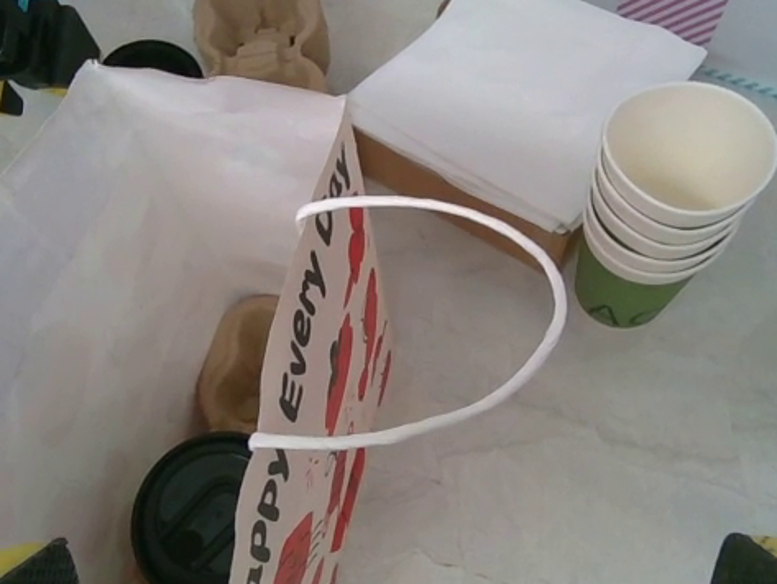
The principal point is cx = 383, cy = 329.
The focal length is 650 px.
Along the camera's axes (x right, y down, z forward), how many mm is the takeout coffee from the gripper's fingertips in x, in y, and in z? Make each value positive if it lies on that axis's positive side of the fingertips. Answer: (-92, 59, 229)
